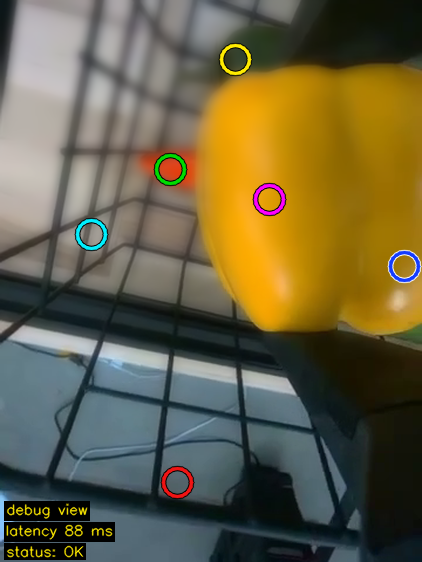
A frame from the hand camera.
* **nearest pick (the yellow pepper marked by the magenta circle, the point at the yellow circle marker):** the yellow pepper marked by the magenta circle
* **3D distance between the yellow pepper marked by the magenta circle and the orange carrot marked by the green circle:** 4 inches
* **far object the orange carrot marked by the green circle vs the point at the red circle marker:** the point at the red circle marker
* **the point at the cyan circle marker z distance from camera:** 8 inches
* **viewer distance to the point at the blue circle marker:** 4 inches
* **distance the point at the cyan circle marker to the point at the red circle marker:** 53 inches
